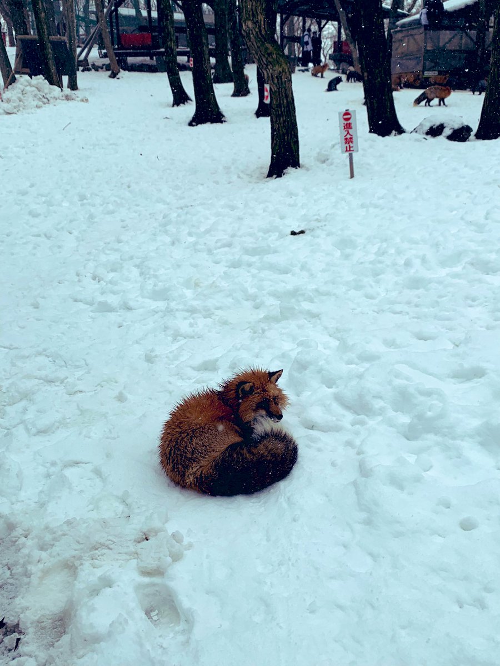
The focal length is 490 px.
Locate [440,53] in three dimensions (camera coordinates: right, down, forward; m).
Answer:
(8.90, -13.12, 22.75)

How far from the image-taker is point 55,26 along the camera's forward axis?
32562mm

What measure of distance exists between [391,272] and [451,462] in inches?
123

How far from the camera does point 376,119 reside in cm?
1138

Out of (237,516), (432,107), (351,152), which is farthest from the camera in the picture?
(432,107)

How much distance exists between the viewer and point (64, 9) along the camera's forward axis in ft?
85.4

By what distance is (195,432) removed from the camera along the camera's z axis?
3189mm

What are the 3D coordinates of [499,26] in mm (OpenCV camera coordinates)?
(4812, -5914, 9367)

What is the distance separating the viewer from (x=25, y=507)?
316 cm

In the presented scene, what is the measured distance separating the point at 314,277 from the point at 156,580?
4.12 meters

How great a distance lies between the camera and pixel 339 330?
15.8ft

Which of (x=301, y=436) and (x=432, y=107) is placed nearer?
(x=301, y=436)

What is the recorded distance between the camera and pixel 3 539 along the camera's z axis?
116 inches

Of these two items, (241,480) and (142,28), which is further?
(142,28)

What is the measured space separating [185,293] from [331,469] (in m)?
3.49

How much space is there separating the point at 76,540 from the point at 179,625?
857 mm

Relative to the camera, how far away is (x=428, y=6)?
22.4 m

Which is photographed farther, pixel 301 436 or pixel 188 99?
pixel 188 99

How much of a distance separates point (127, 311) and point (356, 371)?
3.06 meters

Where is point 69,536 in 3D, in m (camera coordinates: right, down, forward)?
(-1.08, 1.22, 2.90)

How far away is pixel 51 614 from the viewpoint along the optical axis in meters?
2.50

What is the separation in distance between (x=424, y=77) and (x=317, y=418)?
82.3 ft

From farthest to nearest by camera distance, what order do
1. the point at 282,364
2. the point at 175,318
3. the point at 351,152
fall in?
the point at 351,152
the point at 175,318
the point at 282,364
